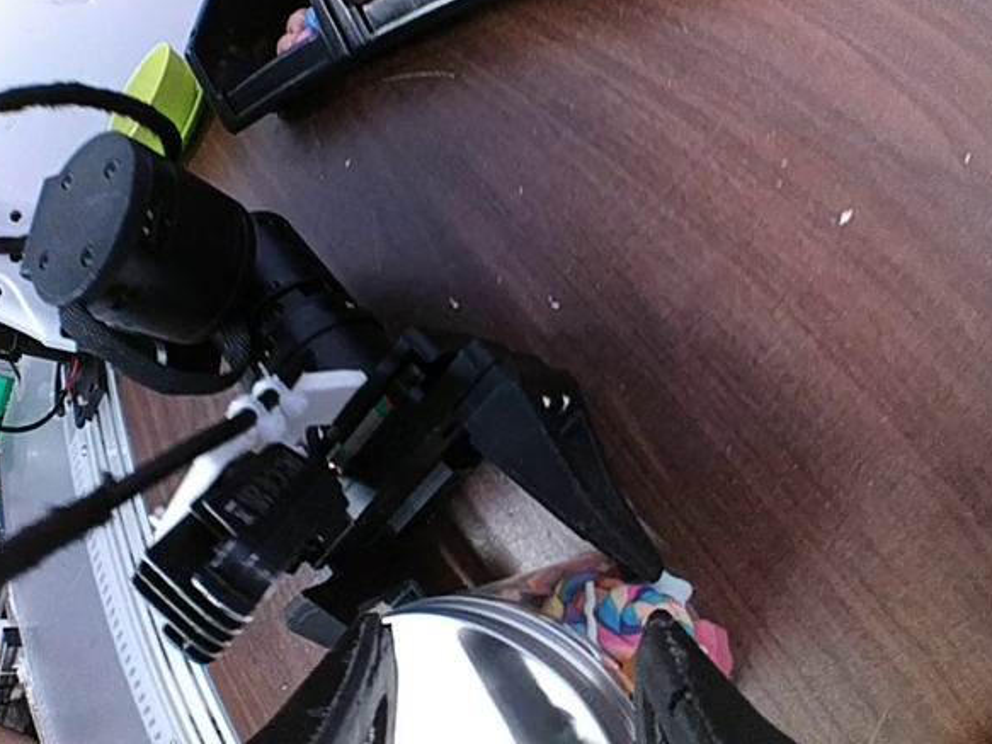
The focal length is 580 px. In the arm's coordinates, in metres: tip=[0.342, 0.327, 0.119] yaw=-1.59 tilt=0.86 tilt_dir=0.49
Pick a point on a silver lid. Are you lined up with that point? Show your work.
Silver lid: pixel (489, 671)
Going straight down, the gripper lands at: (543, 628)
Error right in the image ≈ -0.013 m
Error up in the image ≈ -0.011 m
Image right, in the arm's axes = (cos(yaw), sin(yaw)) = (cos(-1.59), sin(-1.59)) = (-0.019, -1.000)
Image up, in the arm's axes = (-sin(yaw), cos(yaw)) = (1.000, -0.019)
Move = error right × image right + error up × image up = -0.013 × (-0.019, -1.000) + (-0.011) × (1.000, -0.019) = (-0.011, 0.013) m
Target = tip + move = (0.342, 0.327) + (-0.011, 0.013) = (0.331, 0.340) m
Length of the move = √((-0.011)² + 0.013²) = 0.017 m
Lined up (within 0.02 m)? 0.017 < 0.02, so yes
